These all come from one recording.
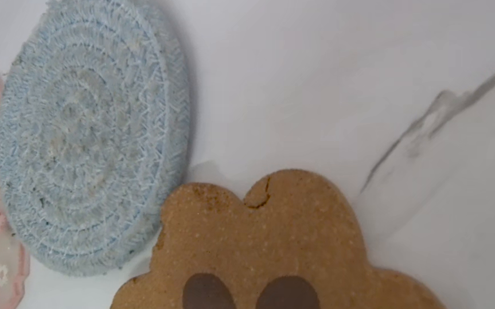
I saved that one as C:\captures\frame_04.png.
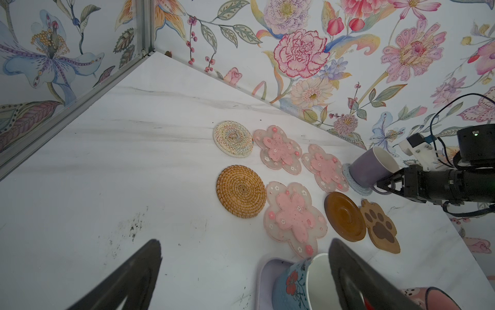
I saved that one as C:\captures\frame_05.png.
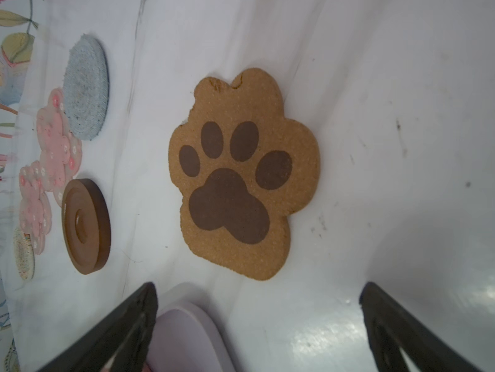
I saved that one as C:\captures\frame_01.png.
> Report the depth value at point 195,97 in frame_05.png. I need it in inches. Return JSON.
{"value_in": 18.3}
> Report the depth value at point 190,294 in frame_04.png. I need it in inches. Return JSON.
{"value_in": 4.9}
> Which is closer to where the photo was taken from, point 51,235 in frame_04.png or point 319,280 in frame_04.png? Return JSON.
{"value": "point 319,280 in frame_04.png"}
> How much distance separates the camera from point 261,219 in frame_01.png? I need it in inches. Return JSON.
{"value_in": 4.9}
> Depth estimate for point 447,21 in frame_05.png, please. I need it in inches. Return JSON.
{"value_in": 17.0}
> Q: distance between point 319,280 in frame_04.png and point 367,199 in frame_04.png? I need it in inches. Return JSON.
{"value_in": 1.0}
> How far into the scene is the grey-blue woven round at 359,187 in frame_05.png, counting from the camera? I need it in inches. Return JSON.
{"value_in": 19.9}
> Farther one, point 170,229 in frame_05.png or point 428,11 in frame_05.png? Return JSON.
{"value": "point 428,11 in frame_05.png"}
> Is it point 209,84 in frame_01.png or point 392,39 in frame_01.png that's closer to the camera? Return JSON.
{"value": "point 392,39 in frame_01.png"}
